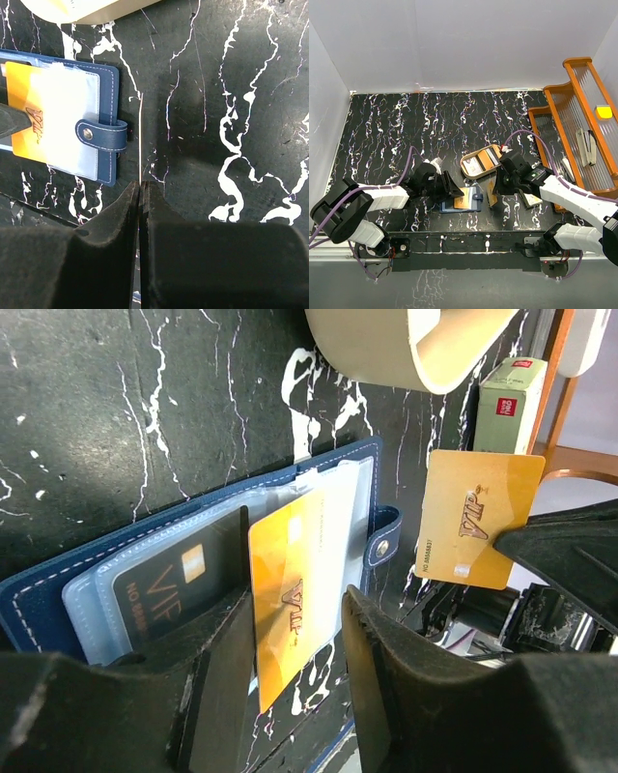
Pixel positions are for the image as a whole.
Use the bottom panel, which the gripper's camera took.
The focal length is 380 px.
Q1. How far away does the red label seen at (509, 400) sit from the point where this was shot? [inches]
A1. About 10.7 inches.

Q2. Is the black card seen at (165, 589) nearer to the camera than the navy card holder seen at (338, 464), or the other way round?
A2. The black card.

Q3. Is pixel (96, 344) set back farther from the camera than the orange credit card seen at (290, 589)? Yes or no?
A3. No.

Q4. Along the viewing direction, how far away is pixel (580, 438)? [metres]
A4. About 0.541 metres.

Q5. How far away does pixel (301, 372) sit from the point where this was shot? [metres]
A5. About 0.138 metres.

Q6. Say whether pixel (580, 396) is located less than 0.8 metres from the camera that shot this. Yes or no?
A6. Yes.

